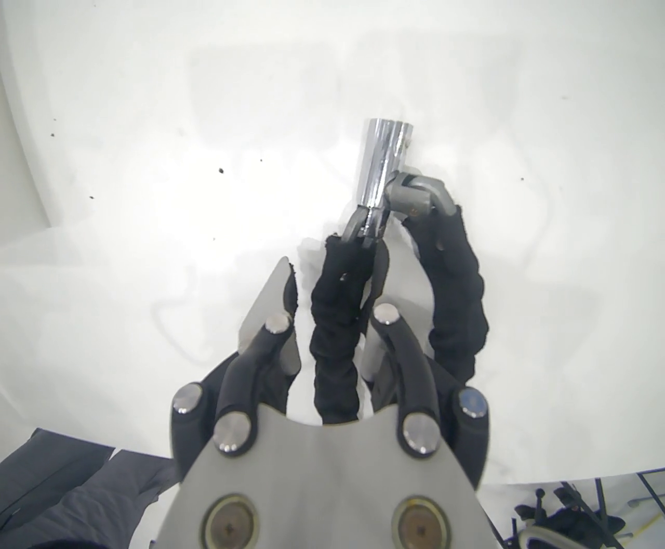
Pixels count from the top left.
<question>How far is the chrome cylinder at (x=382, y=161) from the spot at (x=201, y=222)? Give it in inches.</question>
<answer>4 inches</answer>
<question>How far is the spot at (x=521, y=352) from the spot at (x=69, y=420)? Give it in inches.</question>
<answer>17 inches</answer>
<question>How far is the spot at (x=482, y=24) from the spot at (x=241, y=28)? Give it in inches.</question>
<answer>4 inches</answer>
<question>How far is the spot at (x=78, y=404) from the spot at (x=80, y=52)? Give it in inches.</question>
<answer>12 inches</answer>
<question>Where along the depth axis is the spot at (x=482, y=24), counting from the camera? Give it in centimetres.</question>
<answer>9 centimetres</answer>
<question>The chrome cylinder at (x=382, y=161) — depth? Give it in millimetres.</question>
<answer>109 millimetres</answer>
